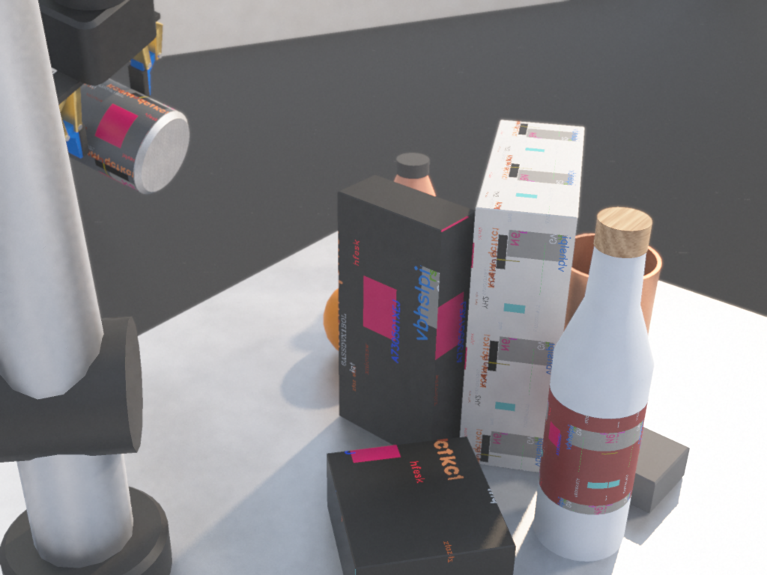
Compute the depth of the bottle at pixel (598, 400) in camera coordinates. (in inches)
23.1 inches

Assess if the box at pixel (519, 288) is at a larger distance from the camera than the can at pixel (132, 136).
No

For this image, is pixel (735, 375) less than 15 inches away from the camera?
No

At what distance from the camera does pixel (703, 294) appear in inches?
87.3 inches

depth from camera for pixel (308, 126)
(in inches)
120.8 inches

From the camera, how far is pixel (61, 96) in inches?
29.1 inches

